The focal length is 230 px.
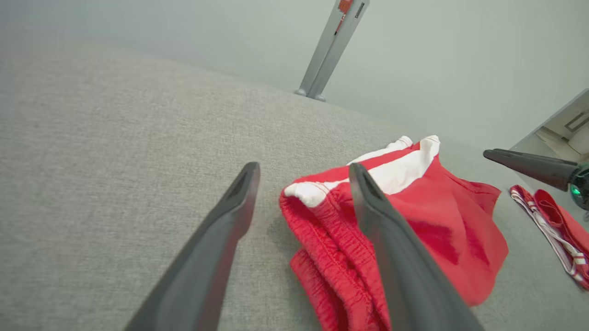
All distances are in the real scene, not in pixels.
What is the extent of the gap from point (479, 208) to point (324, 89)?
509 mm

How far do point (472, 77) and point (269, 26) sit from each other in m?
0.652

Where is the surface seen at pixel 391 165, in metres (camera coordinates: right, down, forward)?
(0.117, 0.009, 0.267)

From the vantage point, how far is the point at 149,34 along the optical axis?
517mm

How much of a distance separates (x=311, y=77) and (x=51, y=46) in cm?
53.4

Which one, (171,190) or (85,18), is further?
(85,18)

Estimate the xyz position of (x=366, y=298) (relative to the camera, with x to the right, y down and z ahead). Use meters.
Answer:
(0.043, 0.085, 0.133)

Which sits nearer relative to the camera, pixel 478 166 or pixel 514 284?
pixel 514 284

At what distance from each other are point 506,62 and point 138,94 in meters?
0.967

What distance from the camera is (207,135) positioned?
0.218 metres

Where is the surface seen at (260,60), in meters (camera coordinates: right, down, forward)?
(-0.089, -0.259, 0.593)

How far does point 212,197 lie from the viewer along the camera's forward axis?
17.5 centimetres

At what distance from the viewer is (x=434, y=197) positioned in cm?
23.7

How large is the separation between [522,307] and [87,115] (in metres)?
0.462

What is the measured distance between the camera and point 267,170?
0.213 metres

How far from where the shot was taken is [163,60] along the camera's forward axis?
293mm

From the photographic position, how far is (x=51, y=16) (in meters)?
0.461

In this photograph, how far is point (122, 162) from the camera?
0.168 m

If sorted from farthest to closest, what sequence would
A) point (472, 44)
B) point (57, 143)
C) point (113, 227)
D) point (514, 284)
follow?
point (472, 44) → point (514, 284) → point (57, 143) → point (113, 227)

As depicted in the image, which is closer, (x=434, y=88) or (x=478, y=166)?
(x=478, y=166)

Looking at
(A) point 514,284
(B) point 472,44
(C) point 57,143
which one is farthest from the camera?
(B) point 472,44

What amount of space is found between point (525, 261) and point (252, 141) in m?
0.377

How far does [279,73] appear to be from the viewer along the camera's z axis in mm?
626
